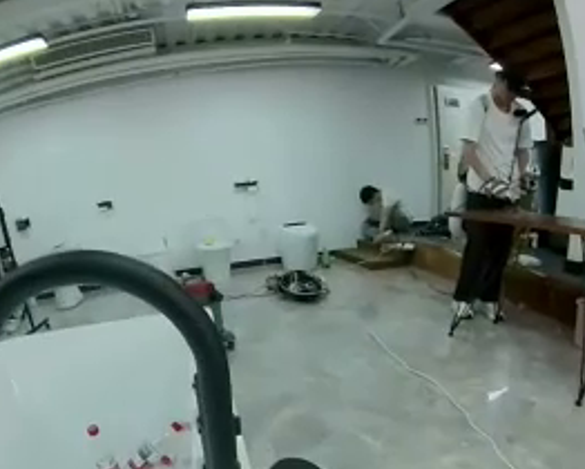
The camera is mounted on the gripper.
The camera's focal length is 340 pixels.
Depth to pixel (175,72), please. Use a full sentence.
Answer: The distance from the camera to pixel (175,72) comes out to 4.18 meters.
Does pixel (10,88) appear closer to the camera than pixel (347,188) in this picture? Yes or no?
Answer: Yes
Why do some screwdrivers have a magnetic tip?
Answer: A magnetic tip holds steel screws in place so they don't fall off while being driven.
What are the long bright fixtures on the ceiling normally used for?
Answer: They are normally used to light up the room.
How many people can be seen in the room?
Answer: Two people can be seen.
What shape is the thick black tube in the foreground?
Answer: A curved arch
